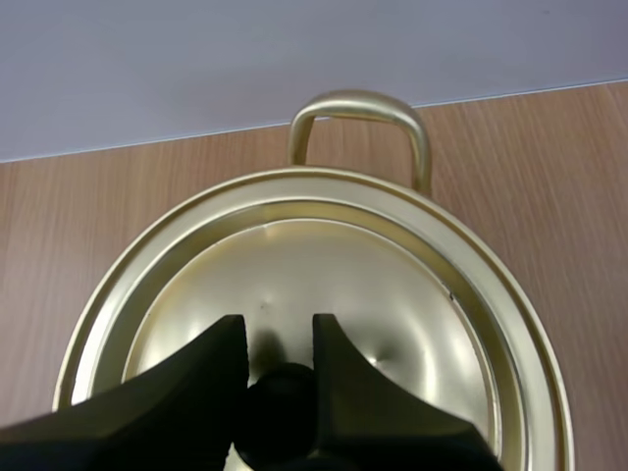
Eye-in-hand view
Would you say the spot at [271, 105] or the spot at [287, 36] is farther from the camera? The spot at [271, 105]
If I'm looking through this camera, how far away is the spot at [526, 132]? 8.0 in
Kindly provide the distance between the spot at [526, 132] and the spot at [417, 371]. 5.8 in
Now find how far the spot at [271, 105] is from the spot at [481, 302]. 6.0 in
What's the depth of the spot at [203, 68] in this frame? 7.0 in
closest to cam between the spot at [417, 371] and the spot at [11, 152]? The spot at [417, 371]
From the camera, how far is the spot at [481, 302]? 4.8 in
